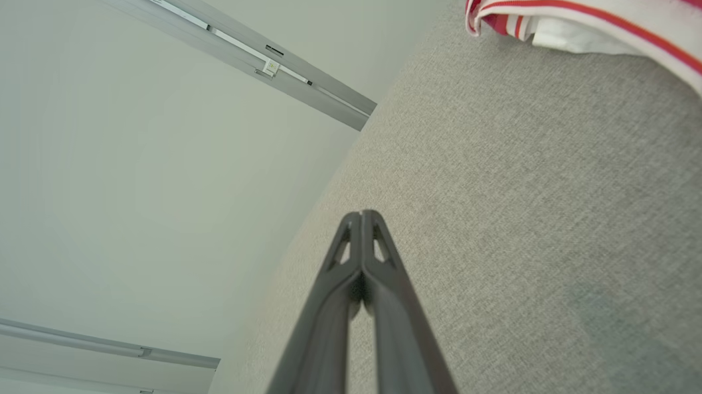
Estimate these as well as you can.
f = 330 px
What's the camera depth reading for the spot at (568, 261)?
14.3cm
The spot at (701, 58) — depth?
10.7cm
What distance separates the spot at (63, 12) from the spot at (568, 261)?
72.5cm
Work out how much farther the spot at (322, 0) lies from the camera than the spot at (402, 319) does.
50.2cm
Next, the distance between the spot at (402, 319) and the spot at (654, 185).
12.7cm
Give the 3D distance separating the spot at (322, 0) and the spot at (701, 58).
57.6cm
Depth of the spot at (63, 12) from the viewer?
48.9cm
